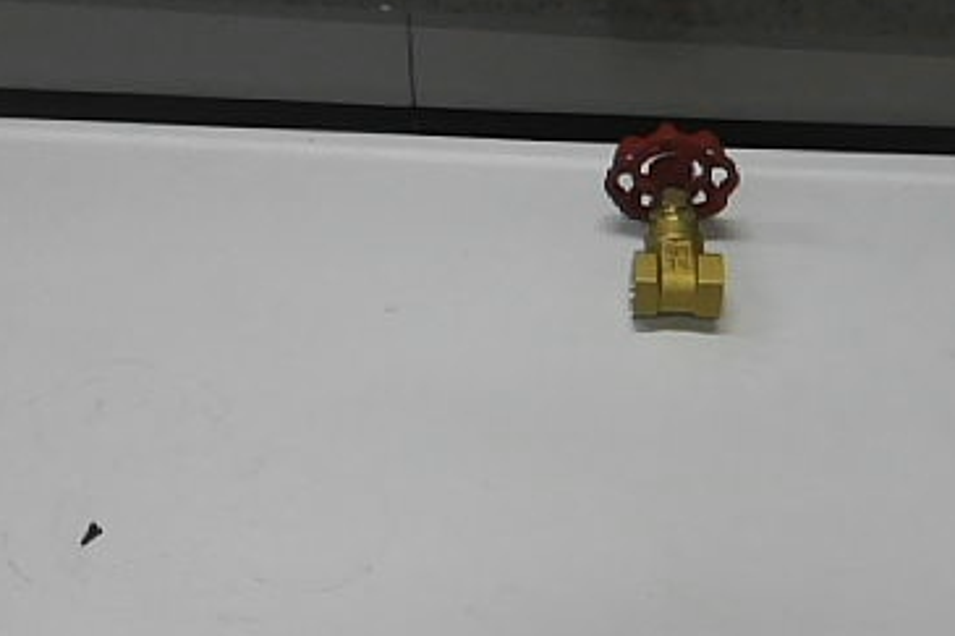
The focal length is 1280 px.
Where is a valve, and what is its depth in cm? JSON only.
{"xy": [671, 179], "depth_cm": 50.4}
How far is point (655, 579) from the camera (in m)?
0.403
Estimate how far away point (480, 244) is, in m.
0.515
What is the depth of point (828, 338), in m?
0.490
